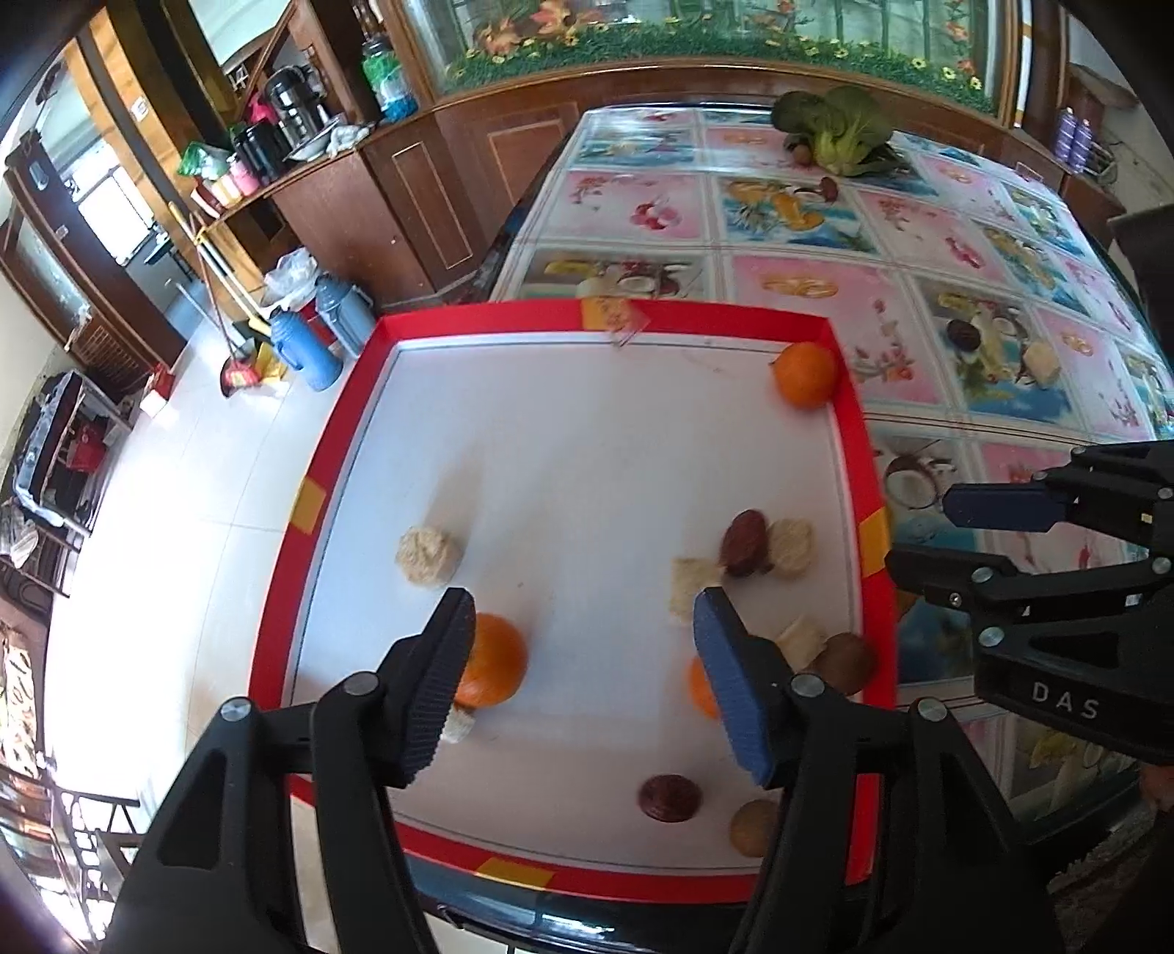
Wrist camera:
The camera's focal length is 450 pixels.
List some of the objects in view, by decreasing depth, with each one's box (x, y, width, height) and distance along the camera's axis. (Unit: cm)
- red broom: [197, 246, 63, 148]; 158.4 cm
- white plastic bag: [264, 247, 56, 65]; 133.9 cm
- blue thermos bottle: [316, 273, 60, 86]; 127.8 cm
- blue thermos bottle: [270, 310, 72, 81]; 126.5 cm
- orange fruit: [772, 342, 67, 68]; 18.9 cm
- brown round nut: [719, 510, 49, 68]; 16.6 cm
- orange fruit: [455, 613, 73, 95]; 14.4 cm
- orange fruit: [688, 656, 32, 63]; 13.7 cm
- brown round nut: [809, 633, 69, 63]; 13.4 cm
- brown round nut: [638, 774, 64, 49]; 12.4 cm
- brown round nut: [729, 800, 50, 58]; 11.5 cm

